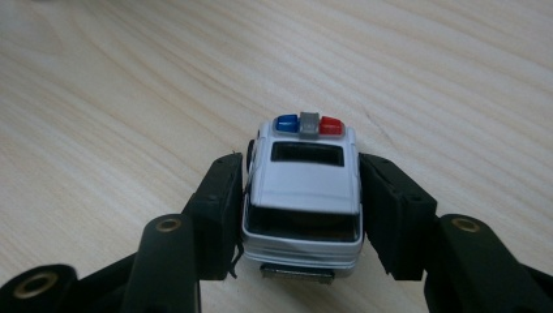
- depth of the spot at pixel (x=240, y=198)
(in centimeters)
- 9.1 centimeters
- Can the camera see the small white toy police car right now?
- Yes
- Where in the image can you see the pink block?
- I can't tell, because I don't see any pink block.
- So how far away from us is the spot at pixel (x=333, y=34) in this picture (centimeters)?
- 14.9 centimeters
